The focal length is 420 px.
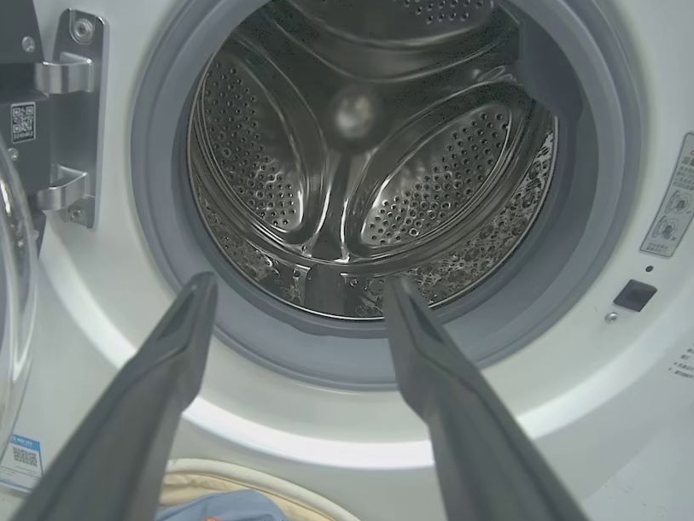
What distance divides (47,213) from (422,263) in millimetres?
435

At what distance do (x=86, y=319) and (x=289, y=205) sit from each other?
0.31 meters

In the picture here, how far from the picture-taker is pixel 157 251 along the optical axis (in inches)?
10.66

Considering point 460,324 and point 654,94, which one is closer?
point 654,94

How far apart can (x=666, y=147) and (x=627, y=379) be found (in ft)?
0.55

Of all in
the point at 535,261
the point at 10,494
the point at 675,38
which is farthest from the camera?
the point at 10,494

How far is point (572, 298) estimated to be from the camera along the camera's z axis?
302mm

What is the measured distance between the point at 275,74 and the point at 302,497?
0.43 metres

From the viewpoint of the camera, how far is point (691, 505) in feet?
2.62

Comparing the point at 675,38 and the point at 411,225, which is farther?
the point at 411,225

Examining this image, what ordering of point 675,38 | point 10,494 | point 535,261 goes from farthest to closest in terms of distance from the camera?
point 10,494 > point 535,261 > point 675,38

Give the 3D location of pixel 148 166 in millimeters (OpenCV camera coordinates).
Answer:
(-120, -57, 241)

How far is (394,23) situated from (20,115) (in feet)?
1.27

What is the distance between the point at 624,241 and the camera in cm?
28.1

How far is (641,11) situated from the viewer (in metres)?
0.21

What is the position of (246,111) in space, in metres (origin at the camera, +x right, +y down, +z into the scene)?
(-0.122, -0.179, 0.488)

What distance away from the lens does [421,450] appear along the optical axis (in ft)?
1.22

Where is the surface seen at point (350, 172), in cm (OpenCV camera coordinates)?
(0.3, -11.3, 53.7)

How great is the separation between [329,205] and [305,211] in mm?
34

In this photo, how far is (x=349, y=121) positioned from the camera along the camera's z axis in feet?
1.66

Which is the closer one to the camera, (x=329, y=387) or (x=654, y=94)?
(x=654, y=94)

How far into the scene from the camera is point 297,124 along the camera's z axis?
501 mm

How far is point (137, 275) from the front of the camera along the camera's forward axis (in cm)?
28.3
